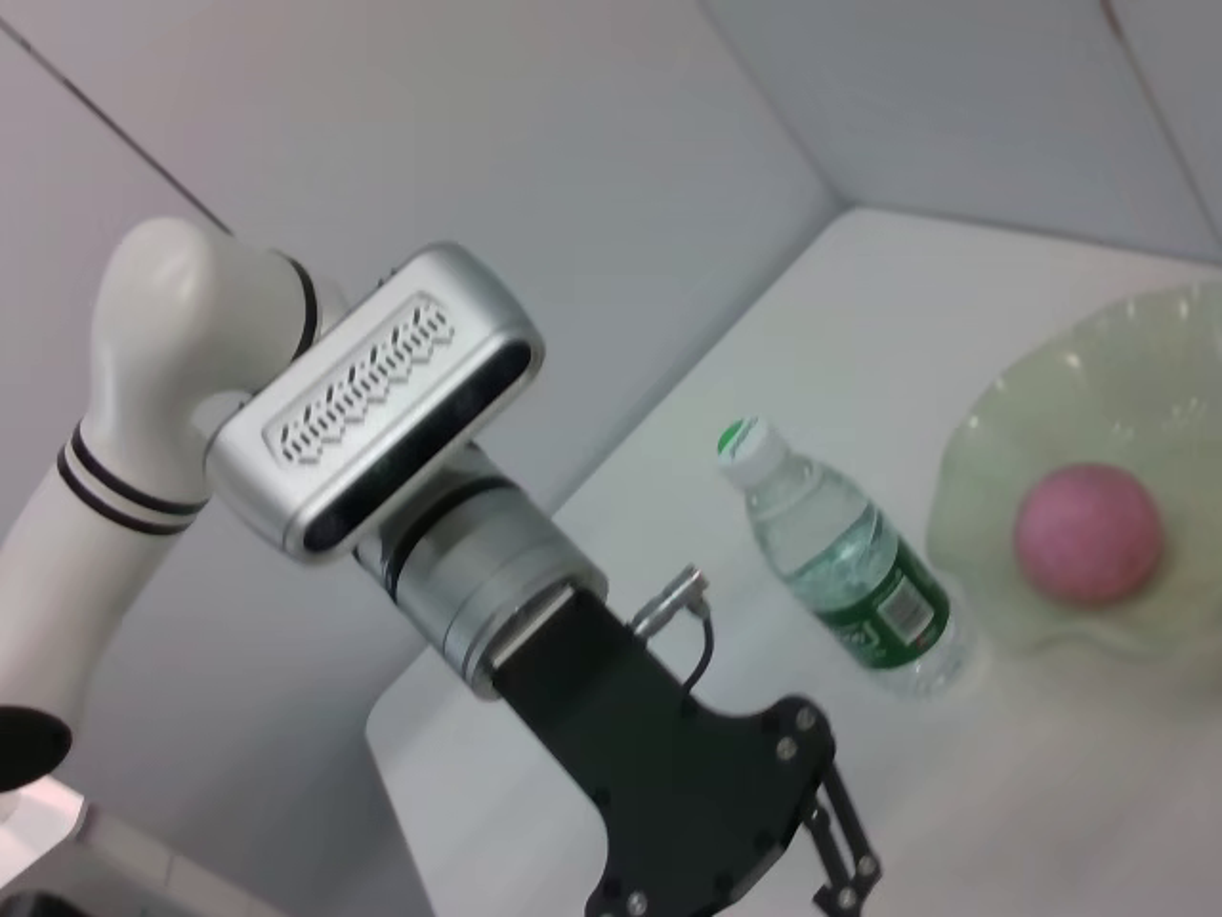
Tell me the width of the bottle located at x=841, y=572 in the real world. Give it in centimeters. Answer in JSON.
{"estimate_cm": 5.9}
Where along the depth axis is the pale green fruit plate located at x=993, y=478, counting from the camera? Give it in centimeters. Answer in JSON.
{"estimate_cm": 61.1}
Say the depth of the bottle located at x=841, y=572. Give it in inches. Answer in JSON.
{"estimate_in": 21.6}
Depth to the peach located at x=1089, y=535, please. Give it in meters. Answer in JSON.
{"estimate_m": 0.533}
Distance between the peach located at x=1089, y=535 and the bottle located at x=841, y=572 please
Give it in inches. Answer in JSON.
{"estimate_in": 4.4}
